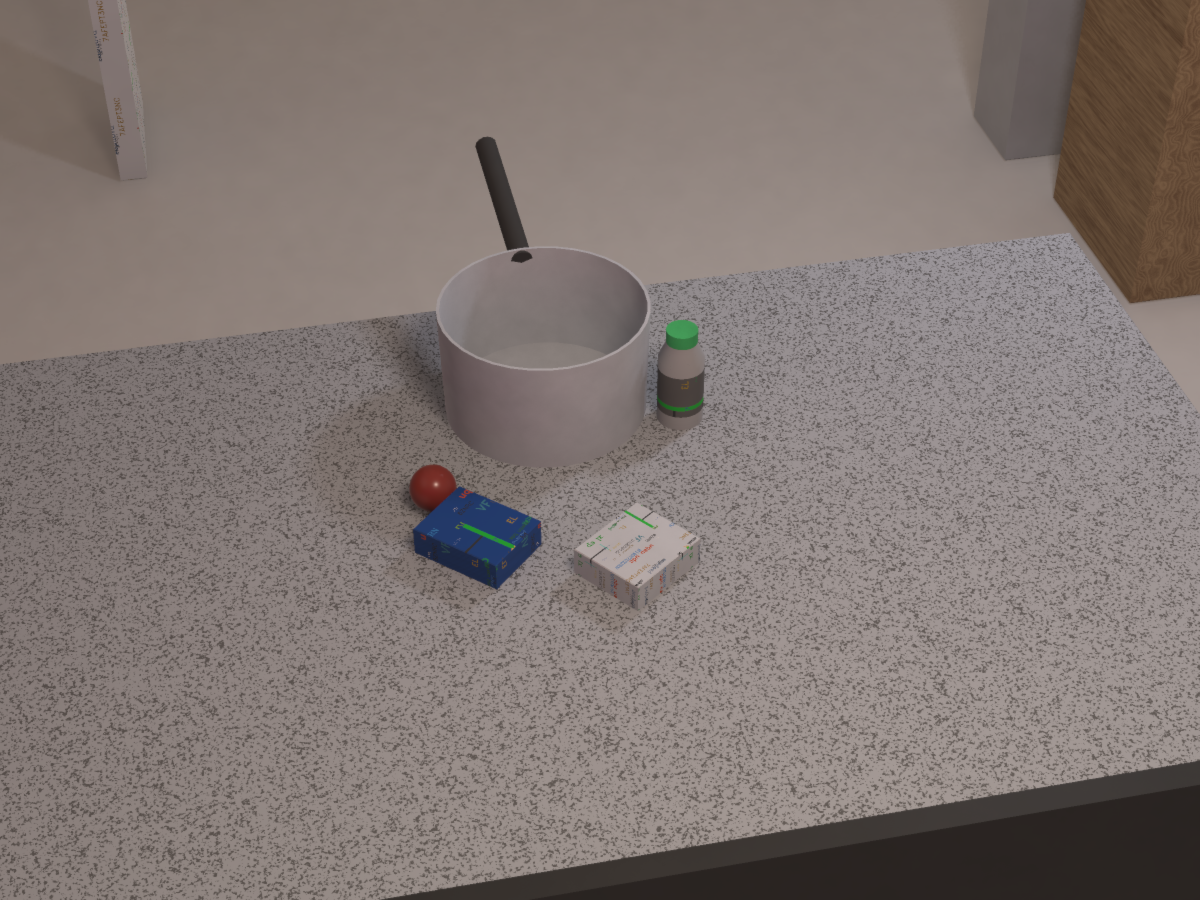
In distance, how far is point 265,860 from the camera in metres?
1.484

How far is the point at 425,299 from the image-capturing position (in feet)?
10.306

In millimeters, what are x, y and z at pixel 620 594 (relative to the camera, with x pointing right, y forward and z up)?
(18, 1694, -124)

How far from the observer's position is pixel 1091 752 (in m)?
1.565

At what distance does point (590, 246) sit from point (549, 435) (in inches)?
58.26

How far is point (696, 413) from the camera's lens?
6.153ft

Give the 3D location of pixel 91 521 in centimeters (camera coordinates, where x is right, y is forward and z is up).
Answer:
(-45.8, 178.2, -6.4)

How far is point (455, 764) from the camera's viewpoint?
61.31 inches

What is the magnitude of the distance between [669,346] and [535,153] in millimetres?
1715

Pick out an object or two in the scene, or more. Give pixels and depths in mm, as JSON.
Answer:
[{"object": "ball", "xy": [431, 486], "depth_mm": 1762}, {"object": "box", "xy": [637, 556], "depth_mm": 1701}]

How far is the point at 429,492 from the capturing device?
5.781ft

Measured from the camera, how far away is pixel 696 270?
10.505 ft

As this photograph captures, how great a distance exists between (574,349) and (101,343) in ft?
4.305

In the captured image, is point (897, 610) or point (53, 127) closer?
point (897, 610)

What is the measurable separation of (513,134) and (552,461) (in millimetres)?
1800

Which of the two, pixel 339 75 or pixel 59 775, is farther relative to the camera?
pixel 339 75

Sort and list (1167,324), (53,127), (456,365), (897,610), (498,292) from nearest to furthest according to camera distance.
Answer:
(897,610) < (456,365) < (498,292) < (1167,324) < (53,127)

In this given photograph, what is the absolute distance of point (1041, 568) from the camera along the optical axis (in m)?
1.730
